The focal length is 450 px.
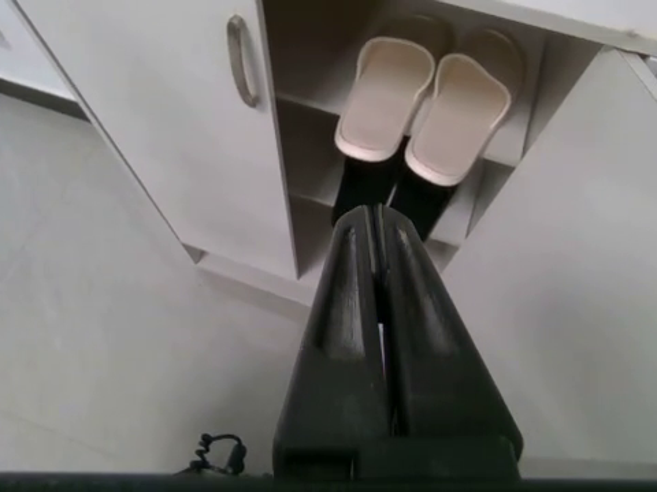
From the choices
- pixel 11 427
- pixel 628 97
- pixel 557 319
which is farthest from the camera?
pixel 11 427

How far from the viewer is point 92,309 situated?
1129mm

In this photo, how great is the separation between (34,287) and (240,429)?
62.9 cm

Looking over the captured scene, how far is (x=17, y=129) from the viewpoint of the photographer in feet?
4.272

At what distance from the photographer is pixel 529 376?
0.572 metres

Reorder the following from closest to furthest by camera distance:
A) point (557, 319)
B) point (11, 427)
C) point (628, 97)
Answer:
point (628, 97), point (557, 319), point (11, 427)

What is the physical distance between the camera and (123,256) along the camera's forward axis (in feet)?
3.850

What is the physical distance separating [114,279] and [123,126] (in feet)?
2.055

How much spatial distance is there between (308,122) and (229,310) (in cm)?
52.5

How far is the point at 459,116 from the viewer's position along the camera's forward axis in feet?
1.839

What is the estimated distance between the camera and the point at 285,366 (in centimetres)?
108.2

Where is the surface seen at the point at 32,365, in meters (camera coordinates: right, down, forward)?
(-0.697, 0.283, 1.080)

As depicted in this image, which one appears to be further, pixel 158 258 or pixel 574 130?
pixel 158 258

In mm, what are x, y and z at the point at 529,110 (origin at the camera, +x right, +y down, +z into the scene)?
(263, -179, 583)

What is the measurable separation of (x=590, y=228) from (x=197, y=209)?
0.633m

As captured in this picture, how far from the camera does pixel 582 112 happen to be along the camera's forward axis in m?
0.371

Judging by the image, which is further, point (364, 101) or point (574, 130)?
point (364, 101)

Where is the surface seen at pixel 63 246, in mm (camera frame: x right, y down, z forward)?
(-684, 2, 1183)

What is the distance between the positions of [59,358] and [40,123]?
2.238 ft

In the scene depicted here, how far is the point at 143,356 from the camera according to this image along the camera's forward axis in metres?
1.090

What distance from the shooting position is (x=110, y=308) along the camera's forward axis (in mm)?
1130

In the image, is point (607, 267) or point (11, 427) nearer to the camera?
point (607, 267)

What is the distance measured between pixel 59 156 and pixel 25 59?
0.252 metres
